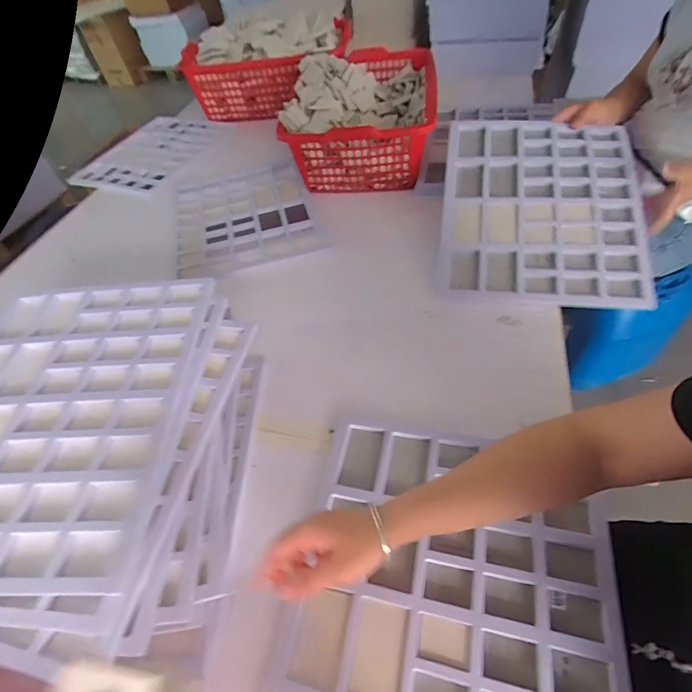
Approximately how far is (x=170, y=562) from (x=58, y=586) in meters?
0.098

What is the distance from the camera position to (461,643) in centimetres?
41.1

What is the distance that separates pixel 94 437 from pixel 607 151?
970mm

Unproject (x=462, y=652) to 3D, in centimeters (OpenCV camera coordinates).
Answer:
(12.1, 32.0, 40.6)

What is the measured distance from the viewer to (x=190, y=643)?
41.7cm

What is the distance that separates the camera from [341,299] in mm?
733

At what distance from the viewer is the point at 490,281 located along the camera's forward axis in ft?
2.299

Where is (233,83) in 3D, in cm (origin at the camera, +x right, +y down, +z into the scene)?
(-32.9, -77.0, 114.0)

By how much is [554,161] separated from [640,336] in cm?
62.1

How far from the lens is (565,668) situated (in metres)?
0.389

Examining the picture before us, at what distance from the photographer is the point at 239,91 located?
3.808 feet

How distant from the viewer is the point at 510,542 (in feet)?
1.524

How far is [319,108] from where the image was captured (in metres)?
0.881

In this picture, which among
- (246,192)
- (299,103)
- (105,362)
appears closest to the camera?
(105,362)

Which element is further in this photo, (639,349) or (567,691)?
(639,349)

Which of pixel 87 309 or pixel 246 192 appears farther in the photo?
pixel 246 192

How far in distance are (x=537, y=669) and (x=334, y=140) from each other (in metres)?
0.913

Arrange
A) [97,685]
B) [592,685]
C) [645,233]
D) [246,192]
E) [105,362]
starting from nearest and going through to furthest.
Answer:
[97,685] < [592,685] < [105,362] < [645,233] < [246,192]

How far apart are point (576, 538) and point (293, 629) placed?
0.341 m

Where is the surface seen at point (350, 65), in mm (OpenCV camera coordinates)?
(12, -723, 1004)

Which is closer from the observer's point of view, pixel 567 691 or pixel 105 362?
pixel 567 691

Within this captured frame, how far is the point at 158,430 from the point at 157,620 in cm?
19.2

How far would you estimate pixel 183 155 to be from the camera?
1.146 meters
